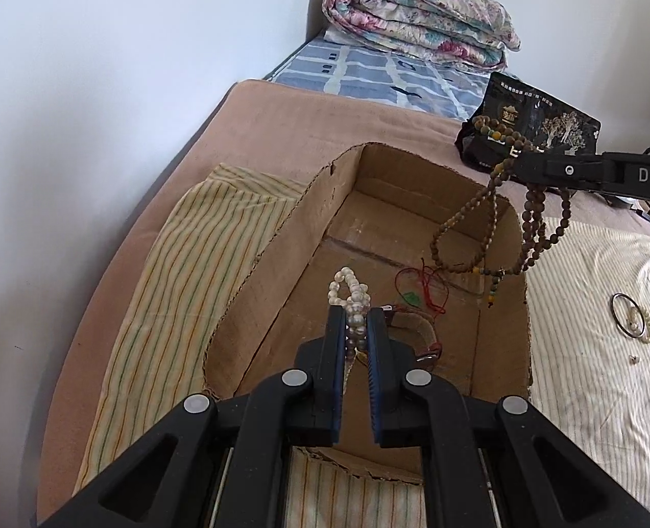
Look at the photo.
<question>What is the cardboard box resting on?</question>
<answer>A striped cloth.</answer>
<question>The open cardboard box located at column 269, row 282 further away than the black snack bag located at column 529, row 129?</question>
<answer>No</answer>
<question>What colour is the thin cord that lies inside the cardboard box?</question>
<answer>The thin cord is red.</answer>
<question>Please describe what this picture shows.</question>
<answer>Black gripper jaws are positioned over an open cardboard box containing bead and cord jewellery, while another black gripper at the right holds strands of brown beads.</answer>
